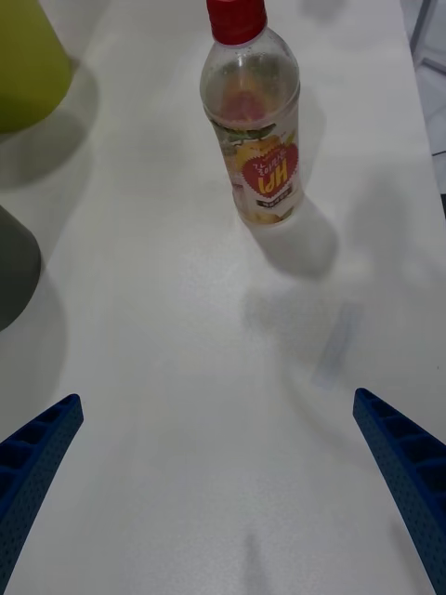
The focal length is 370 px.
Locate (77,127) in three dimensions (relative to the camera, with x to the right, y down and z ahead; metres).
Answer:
(-0.187, -0.223, 0.471)

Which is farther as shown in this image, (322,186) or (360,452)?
(322,186)

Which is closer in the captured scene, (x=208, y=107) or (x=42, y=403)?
(x=208, y=107)

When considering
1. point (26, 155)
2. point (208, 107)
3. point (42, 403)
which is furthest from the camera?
point (26, 155)

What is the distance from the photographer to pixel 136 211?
16.26 inches

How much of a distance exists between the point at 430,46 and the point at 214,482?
164.3 centimetres

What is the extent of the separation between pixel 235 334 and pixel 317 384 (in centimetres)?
8.7

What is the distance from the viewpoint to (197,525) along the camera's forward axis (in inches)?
12.06

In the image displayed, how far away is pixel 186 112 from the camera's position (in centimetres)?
44.1

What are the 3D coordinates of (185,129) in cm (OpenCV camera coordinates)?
(-4.3, -20.2, 43.3)

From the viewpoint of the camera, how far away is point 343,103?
399mm

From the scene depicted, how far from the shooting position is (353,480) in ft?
0.96

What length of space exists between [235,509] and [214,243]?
0.815 ft

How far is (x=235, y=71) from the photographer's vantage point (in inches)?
8.59

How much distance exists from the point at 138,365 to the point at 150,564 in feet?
0.55

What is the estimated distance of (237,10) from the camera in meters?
0.19

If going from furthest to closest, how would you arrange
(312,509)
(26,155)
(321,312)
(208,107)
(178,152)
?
(26,155)
(178,152)
(321,312)
(312,509)
(208,107)

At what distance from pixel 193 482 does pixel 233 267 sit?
20.3cm

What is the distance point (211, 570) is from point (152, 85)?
0.53 meters

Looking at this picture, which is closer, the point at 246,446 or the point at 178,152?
the point at 246,446

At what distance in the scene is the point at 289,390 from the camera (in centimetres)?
32.3

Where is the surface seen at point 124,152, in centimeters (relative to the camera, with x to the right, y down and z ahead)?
(-11.9, -18.0, 44.3)

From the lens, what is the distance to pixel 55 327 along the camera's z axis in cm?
39.1
